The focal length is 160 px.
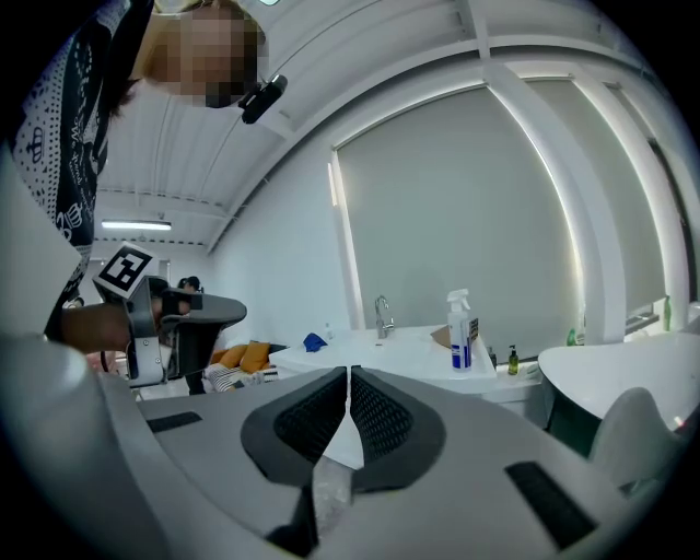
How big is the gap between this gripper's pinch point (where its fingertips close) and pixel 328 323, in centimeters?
104.3

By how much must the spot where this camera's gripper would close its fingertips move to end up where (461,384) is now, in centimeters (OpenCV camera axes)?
(28.9, 19.4, 23.5)

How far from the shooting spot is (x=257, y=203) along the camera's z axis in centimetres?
186.5

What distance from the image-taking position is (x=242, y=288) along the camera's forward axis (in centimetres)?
210.8

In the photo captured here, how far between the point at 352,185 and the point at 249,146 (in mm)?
1346

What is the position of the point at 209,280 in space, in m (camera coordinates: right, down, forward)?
(-3.204, -0.169, 3.075)

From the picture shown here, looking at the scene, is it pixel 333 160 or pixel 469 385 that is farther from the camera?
pixel 333 160

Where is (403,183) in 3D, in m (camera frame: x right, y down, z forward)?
(0.376, -0.756, 1.046)

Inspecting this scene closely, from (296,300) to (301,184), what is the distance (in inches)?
43.26

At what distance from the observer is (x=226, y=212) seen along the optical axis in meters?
2.22

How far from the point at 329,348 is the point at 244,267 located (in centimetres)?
185.3

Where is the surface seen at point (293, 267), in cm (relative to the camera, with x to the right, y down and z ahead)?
(-51.7, -18.6, 144.2)

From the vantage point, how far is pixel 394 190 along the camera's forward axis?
1.09m

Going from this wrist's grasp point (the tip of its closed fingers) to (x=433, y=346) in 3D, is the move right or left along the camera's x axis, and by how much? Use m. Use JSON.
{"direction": "right", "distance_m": 0.380}

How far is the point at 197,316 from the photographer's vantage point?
0.453ft

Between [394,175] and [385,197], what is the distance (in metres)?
0.18

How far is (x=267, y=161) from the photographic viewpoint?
57.88 inches

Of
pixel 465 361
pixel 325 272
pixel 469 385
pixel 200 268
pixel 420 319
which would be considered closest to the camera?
pixel 469 385

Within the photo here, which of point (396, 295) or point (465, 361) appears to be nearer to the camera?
point (465, 361)

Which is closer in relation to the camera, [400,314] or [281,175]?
[400,314]

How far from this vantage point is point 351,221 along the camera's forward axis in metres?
1.30

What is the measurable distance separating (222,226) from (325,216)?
247.9cm

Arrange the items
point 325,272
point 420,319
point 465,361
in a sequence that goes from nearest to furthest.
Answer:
point 465,361 → point 420,319 → point 325,272

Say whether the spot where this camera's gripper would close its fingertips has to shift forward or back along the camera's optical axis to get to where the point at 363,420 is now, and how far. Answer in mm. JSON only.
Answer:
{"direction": "back", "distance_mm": 22}

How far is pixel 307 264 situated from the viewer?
133.7cm

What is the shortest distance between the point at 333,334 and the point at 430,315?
67.0 cm

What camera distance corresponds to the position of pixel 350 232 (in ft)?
4.27
